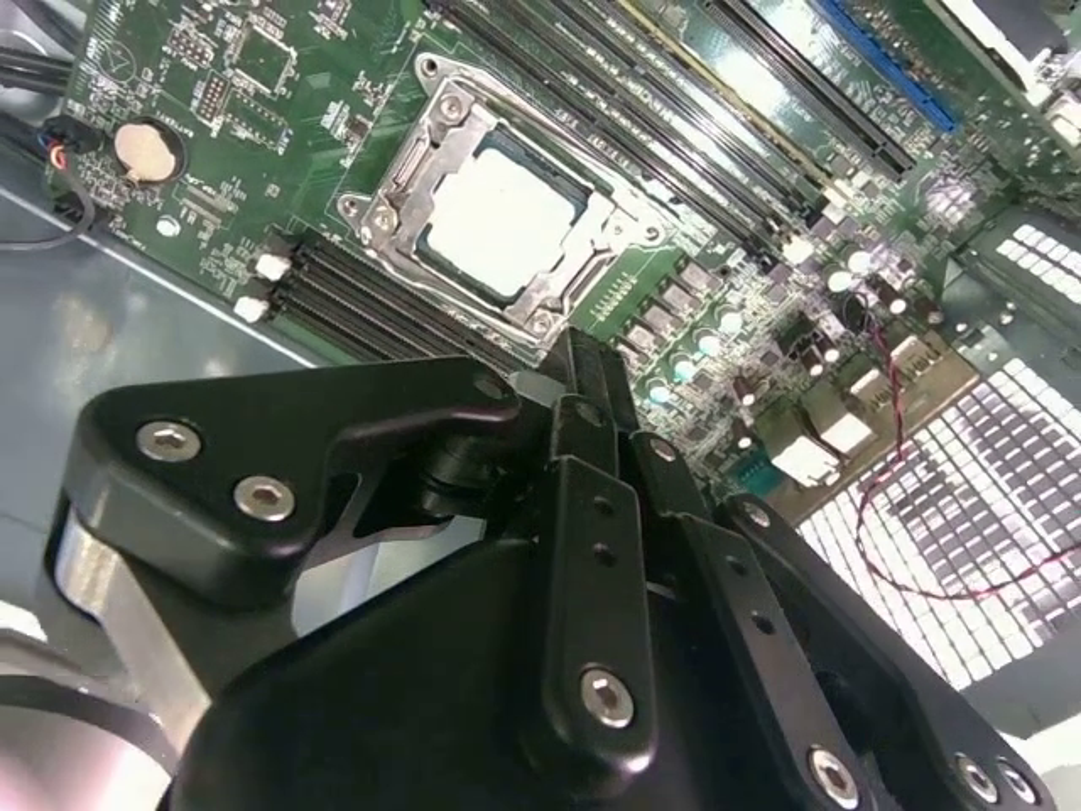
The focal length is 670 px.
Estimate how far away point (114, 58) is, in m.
0.218
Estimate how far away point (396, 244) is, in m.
0.246
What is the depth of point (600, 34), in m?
0.209
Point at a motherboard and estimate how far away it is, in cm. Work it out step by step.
Pixel: (740, 190)
Endpoints: (137, 249), (965, 249)
Span in pixels = 965 - 137 = 828 px
Physical span ≈ 31.3 cm
Distance = focal length × physical span / span in pixels = 670 × 31.3 / 828 = 25.3 cm
